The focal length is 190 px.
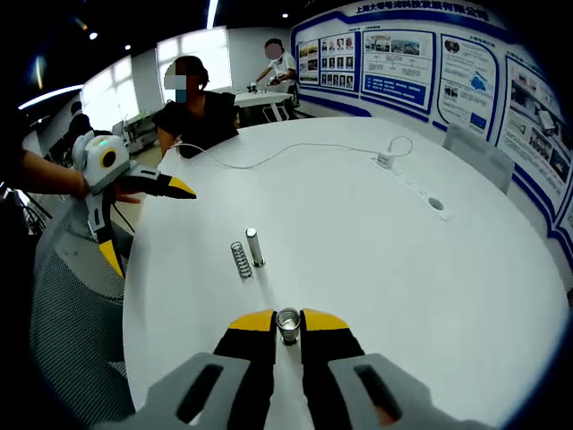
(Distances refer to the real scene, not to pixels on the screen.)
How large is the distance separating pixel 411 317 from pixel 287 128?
69.9 centimetres

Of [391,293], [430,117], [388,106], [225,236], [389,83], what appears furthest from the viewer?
[388,106]

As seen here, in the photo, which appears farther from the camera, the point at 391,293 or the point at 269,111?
the point at 269,111

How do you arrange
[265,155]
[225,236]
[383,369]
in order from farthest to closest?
1. [265,155]
2. [225,236]
3. [383,369]

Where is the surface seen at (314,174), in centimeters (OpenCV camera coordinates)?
(5.3, -10.2, 39.2)

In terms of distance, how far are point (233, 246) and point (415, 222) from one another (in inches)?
11.76

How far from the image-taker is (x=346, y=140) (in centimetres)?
55.9

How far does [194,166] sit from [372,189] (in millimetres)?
452

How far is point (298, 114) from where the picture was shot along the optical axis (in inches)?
160.04

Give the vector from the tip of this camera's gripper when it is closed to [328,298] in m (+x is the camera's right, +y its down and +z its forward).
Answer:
(0.039, 0.023, 0.070)

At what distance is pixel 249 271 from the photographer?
217 millimetres

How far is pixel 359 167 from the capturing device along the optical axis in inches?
16.50

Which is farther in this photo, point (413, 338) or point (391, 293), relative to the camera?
point (391, 293)

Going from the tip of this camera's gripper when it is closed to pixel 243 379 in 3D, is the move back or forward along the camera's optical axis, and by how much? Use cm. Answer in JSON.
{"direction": "back", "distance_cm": 8.2}

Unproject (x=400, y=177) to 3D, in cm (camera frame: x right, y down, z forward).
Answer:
(26.5, -10.6, 38.8)

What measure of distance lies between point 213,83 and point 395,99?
369.7cm

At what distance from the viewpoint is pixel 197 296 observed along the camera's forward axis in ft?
0.645

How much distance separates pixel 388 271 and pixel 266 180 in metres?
0.283

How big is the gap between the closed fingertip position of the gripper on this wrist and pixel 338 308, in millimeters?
85

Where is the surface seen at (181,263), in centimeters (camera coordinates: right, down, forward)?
(-15.3, 5.9, 23.1)

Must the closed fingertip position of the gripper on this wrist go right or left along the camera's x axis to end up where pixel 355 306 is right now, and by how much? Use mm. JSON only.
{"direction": "right", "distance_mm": 69}

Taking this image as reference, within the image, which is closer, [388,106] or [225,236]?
[225,236]

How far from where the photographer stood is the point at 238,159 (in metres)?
0.462

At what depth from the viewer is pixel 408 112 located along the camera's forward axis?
65.10 inches

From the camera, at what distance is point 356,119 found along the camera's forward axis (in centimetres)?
82.3

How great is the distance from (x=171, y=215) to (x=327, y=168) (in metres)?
0.343

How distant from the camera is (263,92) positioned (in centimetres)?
218.5
